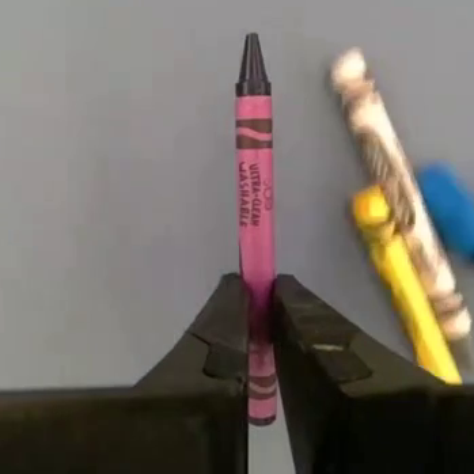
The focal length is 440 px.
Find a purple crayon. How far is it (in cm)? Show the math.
Position in the image: (251, 87)
Endpoints: (251, 33), (261, 424)
Span in the image = √((261 - 251)² + (424 - 33)²) = 391 px
Physical span ≈ 8.6 cm
Distance = focal length · physical span / span in the image = 440 · 8.6 / 391 = 9.7 cm
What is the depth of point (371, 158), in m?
0.115
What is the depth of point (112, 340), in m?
0.133
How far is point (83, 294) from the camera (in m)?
0.133
